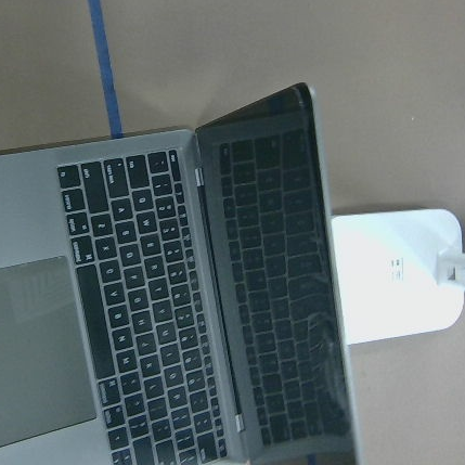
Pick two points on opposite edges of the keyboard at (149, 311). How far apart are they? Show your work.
True span ≈ 9.9 cm
Edge pixels: (86, 322), (200, 303)
Span in the image = √((200 - 86)² + (322 - 303)²) = 116 px
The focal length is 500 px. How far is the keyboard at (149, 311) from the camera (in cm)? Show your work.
Distance = focal length · true span / span in the image = 500 · 9.9 / 116 = 42.7 cm
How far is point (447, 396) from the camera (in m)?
0.530
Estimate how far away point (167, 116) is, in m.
0.430
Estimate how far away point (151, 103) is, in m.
0.425
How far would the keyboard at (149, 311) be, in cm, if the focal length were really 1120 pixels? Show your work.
Distance = focal length · true span / span in the image = 1120 · 9.9 / 116 = 95.6 cm
